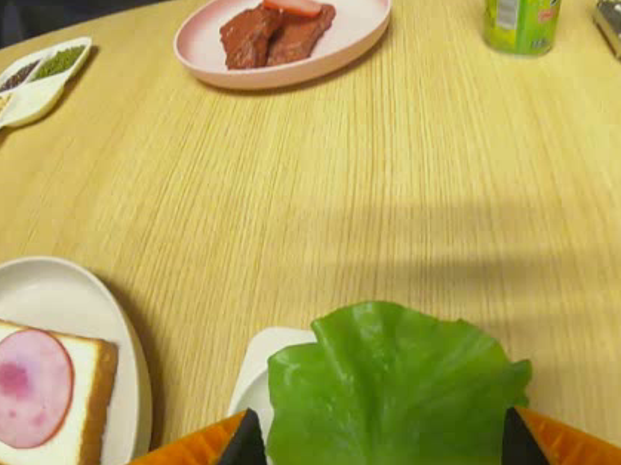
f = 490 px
* **farthest of the ham-topped bread near [37, 403] and pixel [43, 242]:** Pixel [43, 242]
* **pixel [46, 251] z-depth:** 32.4 cm
* **pixel [148, 91] camera range:** 42.3 cm
* **the ham-topped bread near [37, 403] to pixel [74, 342] dist:** 4.7 cm
* **camera depth of pixel [522, 453]:** 11.8 cm
* **pixel [43, 242] to pixel [188, 412] dist:** 19.5 cm
* **range to pixel [188, 412]:** 23.2 cm
* **depth at pixel [190, 418]:** 23.0 cm
